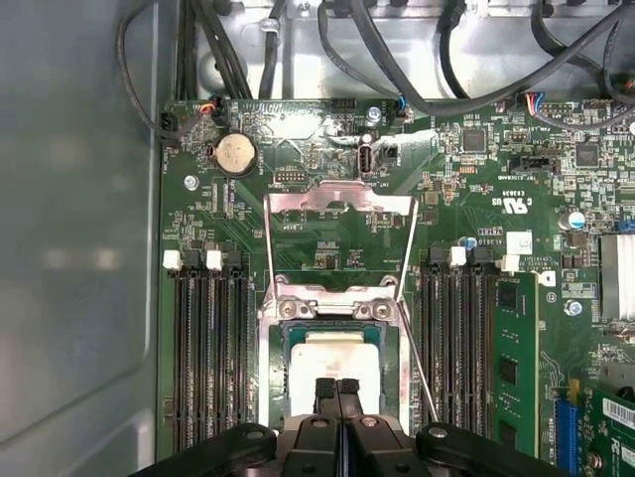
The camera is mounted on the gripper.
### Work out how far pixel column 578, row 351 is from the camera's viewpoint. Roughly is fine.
About 8 inches.

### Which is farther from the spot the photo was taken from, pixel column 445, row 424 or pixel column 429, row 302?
Pixel column 429, row 302 is further away.

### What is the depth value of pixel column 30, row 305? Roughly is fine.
Around 5 inches.

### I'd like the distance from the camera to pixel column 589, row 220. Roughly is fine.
Close to 8 inches.

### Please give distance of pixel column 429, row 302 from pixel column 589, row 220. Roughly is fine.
Roughly 4 inches.

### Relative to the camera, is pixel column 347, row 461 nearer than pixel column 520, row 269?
yes

